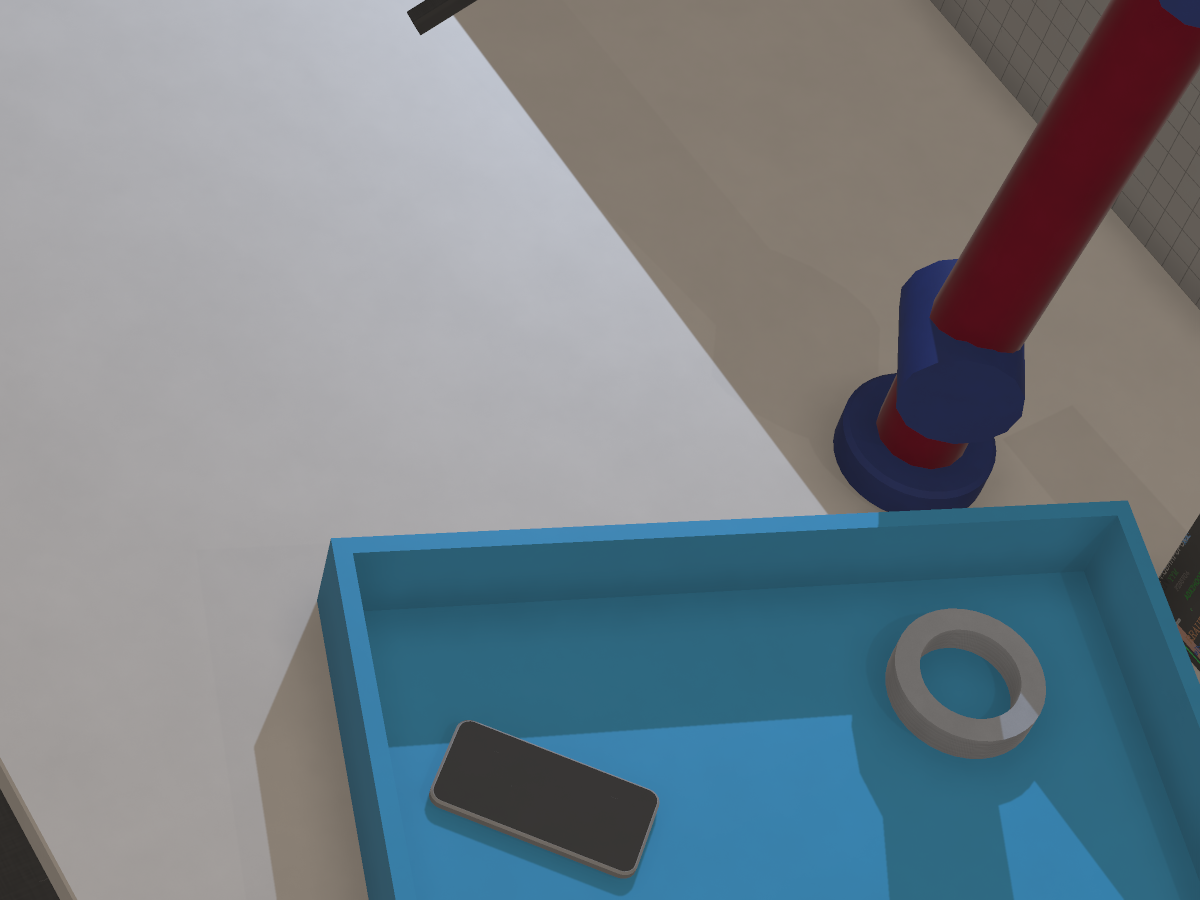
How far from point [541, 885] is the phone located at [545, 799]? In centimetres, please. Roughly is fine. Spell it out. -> Six centimetres
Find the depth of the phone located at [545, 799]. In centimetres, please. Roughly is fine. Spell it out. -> One hundred eighty-one centimetres
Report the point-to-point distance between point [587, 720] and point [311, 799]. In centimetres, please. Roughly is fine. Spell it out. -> Twenty centimetres
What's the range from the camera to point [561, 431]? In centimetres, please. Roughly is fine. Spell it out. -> Two hundred two centimetres
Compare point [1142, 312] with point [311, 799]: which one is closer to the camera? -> Point [311, 799]
